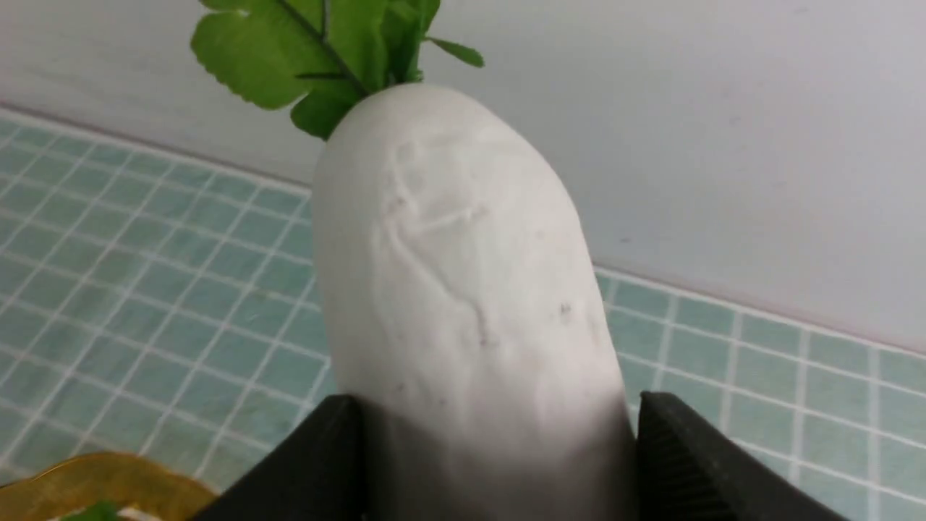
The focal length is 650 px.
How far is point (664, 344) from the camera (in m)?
0.495
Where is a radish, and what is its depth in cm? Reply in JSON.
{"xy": [449, 247], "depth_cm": 9.6}
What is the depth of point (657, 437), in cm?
10.4
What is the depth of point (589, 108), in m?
0.403
